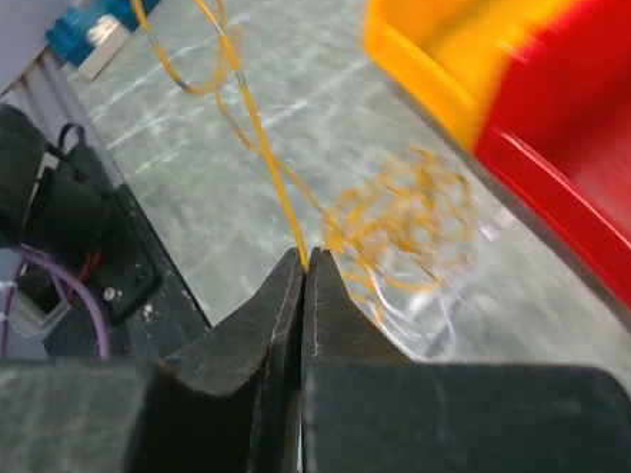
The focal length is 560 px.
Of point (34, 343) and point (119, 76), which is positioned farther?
point (119, 76)

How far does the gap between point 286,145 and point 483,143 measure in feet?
0.54

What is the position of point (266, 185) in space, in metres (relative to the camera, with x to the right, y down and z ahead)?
(-0.036, -0.038, 0.413)

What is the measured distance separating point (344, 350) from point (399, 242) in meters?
0.27

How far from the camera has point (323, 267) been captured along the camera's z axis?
0.13 metres

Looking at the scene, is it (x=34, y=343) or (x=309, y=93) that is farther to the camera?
(x=34, y=343)

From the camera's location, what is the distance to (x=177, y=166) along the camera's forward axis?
0.47 metres

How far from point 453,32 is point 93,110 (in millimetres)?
371

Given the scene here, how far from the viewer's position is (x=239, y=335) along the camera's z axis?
8.9 centimetres

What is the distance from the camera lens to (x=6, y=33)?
24.32 inches

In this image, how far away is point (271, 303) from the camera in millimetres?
104

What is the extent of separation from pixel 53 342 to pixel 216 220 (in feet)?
0.55

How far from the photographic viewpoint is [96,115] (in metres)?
0.56

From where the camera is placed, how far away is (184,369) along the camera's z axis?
0.07 metres

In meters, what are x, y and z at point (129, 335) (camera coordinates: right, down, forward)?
(-0.137, 0.072, 0.423)

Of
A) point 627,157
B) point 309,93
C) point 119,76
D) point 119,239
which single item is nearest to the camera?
point 627,157

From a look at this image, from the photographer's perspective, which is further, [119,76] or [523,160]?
[119,76]

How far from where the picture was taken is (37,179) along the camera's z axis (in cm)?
42.0

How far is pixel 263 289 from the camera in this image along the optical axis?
114mm

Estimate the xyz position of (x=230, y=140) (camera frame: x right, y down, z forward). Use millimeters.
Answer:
(-68, -77, 449)

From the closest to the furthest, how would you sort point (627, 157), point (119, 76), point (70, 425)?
point (70, 425) < point (627, 157) < point (119, 76)

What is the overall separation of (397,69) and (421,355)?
17.4cm
